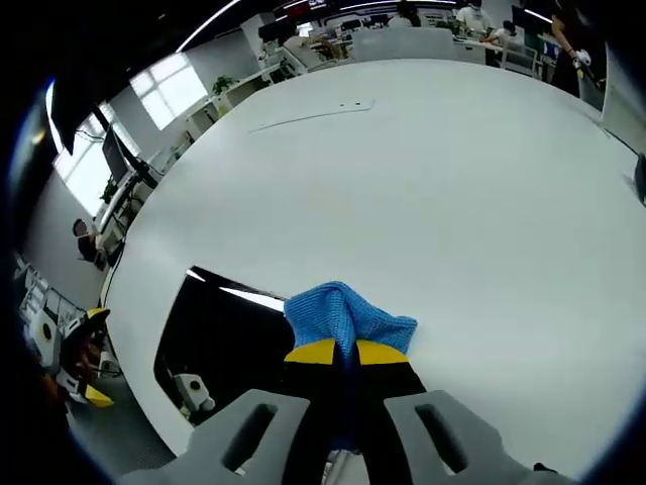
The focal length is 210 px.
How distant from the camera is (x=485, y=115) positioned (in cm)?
24.0

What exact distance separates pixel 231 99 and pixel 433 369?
4.031 metres

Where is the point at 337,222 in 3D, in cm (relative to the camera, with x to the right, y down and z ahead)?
(0.2, -2.1, 19.4)

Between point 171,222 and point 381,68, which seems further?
point 381,68

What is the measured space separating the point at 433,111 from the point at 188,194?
0.488 metres

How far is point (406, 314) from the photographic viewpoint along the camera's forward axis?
13.4 cm

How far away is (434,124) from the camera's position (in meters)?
0.248

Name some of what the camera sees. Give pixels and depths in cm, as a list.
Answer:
- crumpled blue cleaning cloth [344, 316]: 11.2 cm

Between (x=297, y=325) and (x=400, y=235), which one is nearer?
(x=297, y=325)

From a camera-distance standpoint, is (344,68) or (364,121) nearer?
(364,121)

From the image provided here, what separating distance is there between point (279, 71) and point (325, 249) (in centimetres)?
388.2

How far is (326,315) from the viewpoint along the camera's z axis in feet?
0.386

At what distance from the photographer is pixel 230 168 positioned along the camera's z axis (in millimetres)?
340

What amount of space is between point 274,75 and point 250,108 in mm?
3133

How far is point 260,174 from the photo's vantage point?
28.7cm

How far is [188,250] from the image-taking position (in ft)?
0.811

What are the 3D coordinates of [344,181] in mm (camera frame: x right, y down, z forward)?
(11, -70, 223)

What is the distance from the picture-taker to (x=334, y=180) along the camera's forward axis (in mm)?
229
